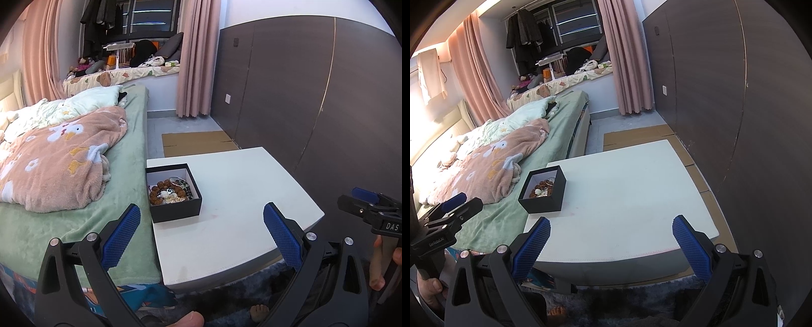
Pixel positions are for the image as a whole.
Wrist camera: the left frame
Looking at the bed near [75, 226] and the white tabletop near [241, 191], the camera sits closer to the bed.
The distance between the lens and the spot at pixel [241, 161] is 20.1 inches.
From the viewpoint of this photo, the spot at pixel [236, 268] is 9.9 inches away.
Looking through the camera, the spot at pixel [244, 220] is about 12.9 inches away.
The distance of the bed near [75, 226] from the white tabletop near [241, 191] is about 17.2 inches.
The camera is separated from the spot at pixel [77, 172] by 11.7 inches.
